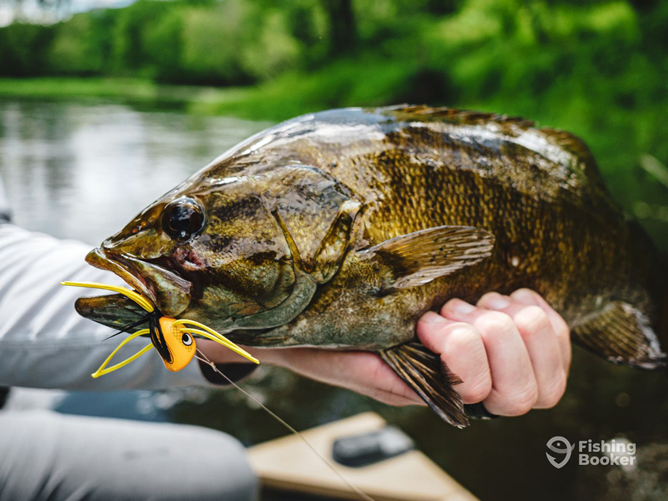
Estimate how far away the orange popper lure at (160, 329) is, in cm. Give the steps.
Edge pixels: (92, 374), (259, 361)
True span ~ 6.8 cm
Apparent span = sqrt((259 - 92)**2 + (374 - 361)**2) = 168 px
Focal length ~ 550 px
Depth = focal length * true span / apparent span = 550 * 6.8 / 168 = 22.3 cm
